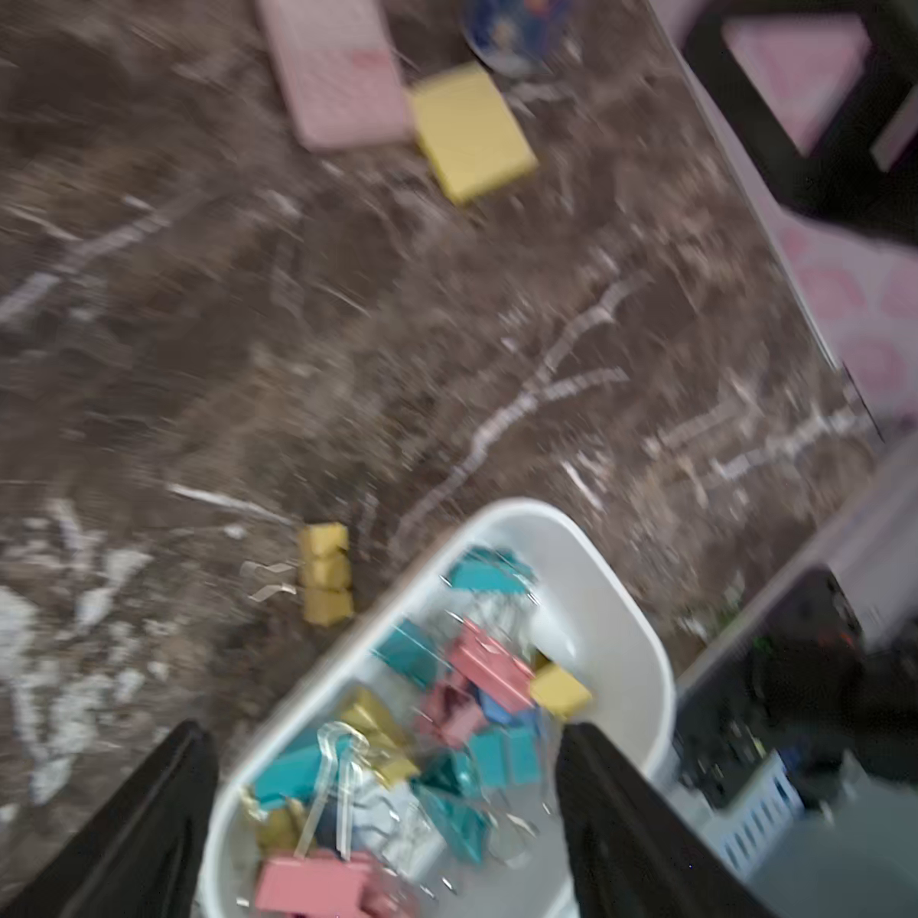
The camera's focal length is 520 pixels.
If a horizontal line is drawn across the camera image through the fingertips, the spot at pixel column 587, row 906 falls below it.
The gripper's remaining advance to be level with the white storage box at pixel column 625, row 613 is 16 centimetres.
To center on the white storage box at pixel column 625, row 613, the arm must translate right.
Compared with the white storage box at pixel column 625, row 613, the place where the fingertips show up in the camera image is lower.
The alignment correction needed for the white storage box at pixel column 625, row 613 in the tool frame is 14 centimetres to the right and 12 centimetres down.
